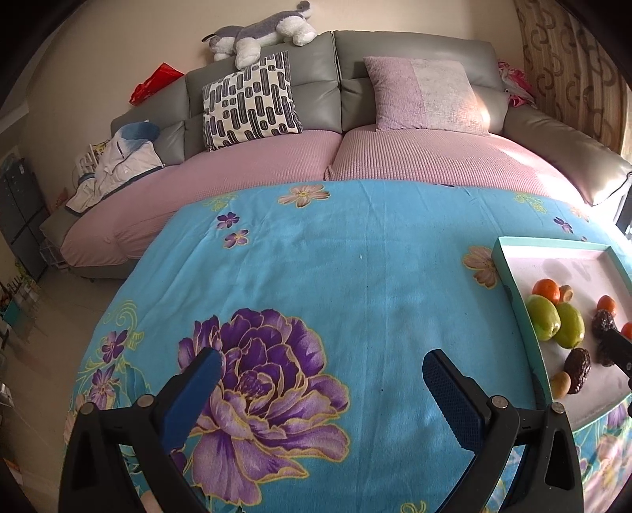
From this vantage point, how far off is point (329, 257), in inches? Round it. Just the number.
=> 11
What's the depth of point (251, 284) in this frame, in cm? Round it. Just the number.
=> 28
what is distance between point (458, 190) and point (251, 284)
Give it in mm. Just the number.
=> 370
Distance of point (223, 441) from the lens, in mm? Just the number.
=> 154
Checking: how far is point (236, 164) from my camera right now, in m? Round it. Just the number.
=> 0.60
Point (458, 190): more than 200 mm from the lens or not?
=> Yes
